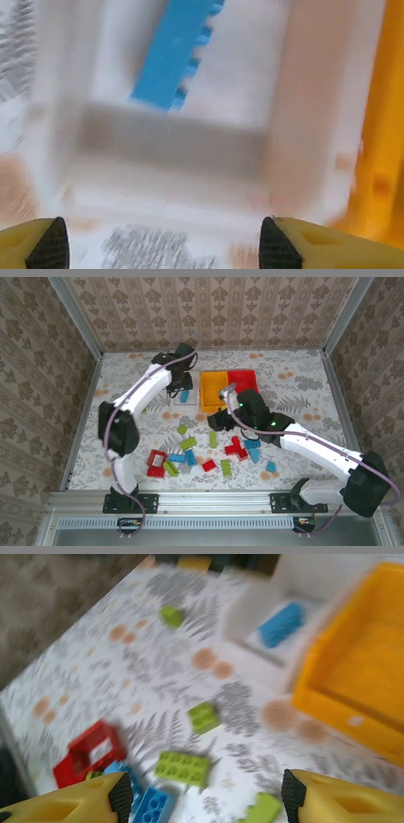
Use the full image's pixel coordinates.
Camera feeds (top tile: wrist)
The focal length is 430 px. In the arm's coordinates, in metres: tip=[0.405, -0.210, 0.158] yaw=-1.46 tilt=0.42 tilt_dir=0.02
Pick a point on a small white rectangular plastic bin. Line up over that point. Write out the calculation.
Small white rectangular plastic bin: pixel (296, 70)
Going straight down, the gripper lands at: (152, 136)
Offset right in the picture ≈ 0.068 m
Offset up in the picture ≈ 0.035 m
Picture right, in the arm's axes = (cos(yaw), sin(yaw)) = (cos(-1.46), sin(-1.46)) = (0.111, -0.994)
Picture up, in the arm's axes = (-sin(yaw), cos(yaw)) = (0.994, 0.111)
Move = offset right * picture right + offset up * picture up = 0.068 * (0.111, -0.994) + 0.035 * (0.994, 0.111) = (0.042, -0.064) m
Target = tip + move = (0.405, -0.210) + (0.042, -0.064) = (0.447, -0.274) m
Length of the move = sqrt(0.042^2 + (-0.064)^2) = 0.077 m
Lined up before the move (within 0.02 m)? 0.077 >= 0.02, so no
